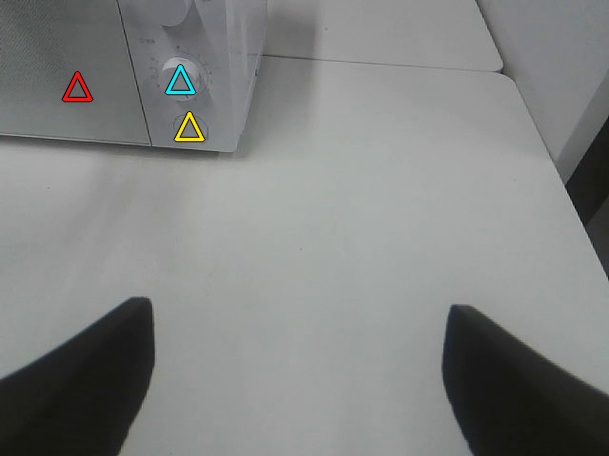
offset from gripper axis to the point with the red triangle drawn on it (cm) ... 21 left, then 2 up
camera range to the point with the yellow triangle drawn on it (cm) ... 50
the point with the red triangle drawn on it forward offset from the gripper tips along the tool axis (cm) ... 39
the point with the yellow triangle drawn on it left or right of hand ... left
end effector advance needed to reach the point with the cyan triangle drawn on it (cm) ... 36
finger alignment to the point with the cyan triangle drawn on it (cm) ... 11 left, then 3 up
